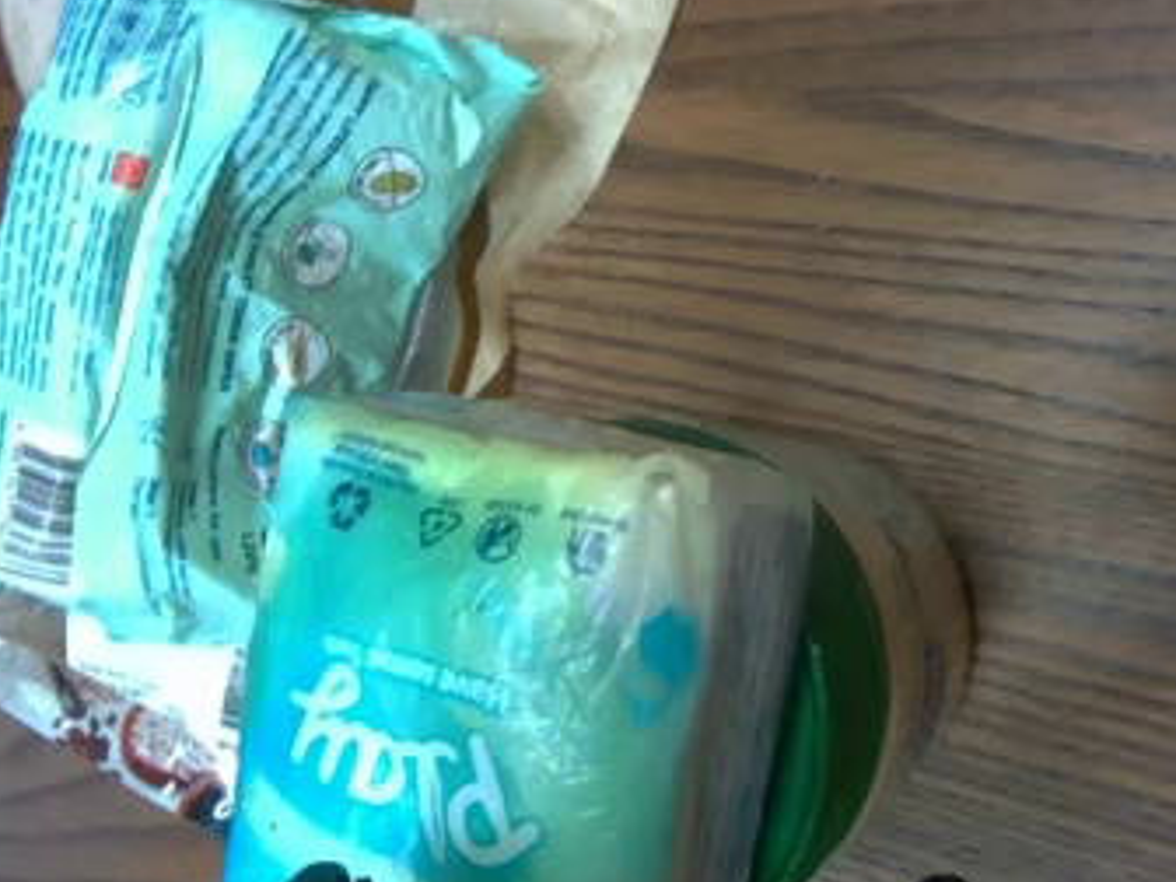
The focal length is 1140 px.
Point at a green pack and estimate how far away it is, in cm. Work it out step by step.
Position in the image: (264, 131)
Endpoints: (75, 606), (315, 5)
Span in pixels = √((315 − 75)² + (606 − 5)²) = 647 px
Actual span ≈ 11.0 cm
Depth = focal length × actual span ÷ span in pixels = 1140 × 11.0 ÷ 647 = 19.4 cm
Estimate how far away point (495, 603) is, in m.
0.099
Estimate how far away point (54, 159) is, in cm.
17.8
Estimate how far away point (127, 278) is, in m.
0.181
